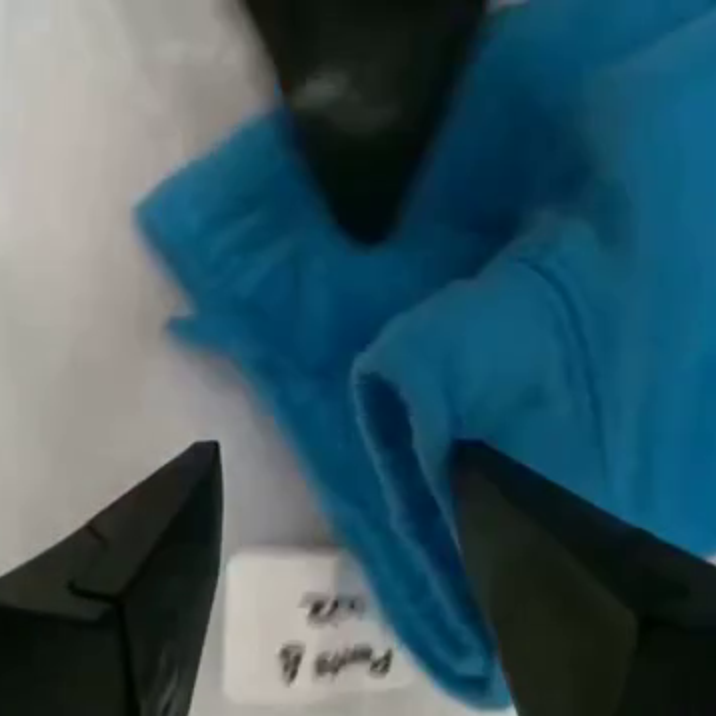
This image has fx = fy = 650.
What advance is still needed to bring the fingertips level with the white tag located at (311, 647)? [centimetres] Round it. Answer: 2
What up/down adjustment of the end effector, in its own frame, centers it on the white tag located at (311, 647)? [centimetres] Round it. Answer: down: 6
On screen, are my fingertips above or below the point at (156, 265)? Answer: below
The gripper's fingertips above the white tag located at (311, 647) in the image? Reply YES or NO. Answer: YES
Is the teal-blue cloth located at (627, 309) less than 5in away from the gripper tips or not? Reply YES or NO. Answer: YES
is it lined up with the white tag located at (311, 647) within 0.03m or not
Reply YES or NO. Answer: NO
